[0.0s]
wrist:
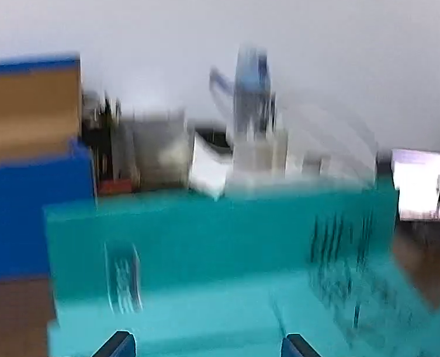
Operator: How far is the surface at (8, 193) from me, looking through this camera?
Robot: About 0.341 meters
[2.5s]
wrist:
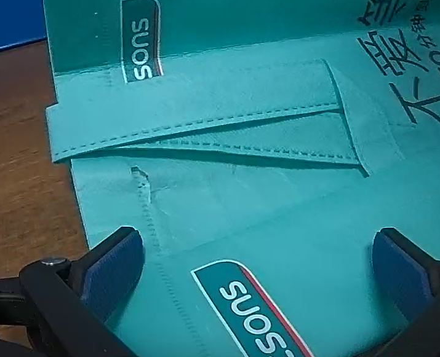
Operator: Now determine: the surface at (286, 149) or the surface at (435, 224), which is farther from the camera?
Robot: The surface at (286, 149)
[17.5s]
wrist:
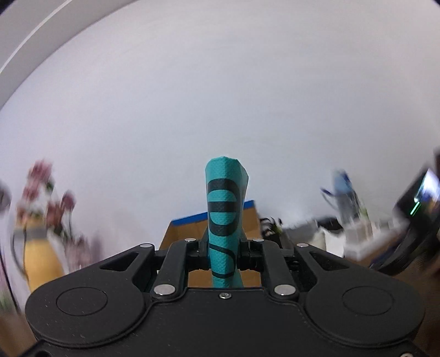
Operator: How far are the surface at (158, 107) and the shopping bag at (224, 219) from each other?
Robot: About 0.740 meters
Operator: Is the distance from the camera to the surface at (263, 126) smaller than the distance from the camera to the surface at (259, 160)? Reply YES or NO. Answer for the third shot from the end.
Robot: NO
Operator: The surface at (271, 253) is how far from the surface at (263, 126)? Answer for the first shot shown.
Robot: About 0.619 meters
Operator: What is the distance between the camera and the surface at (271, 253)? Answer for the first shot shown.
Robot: About 0.271 meters
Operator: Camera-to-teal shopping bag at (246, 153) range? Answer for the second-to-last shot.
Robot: About 0.186 meters
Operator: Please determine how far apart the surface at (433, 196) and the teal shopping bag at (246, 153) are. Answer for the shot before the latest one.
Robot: About 0.080 meters
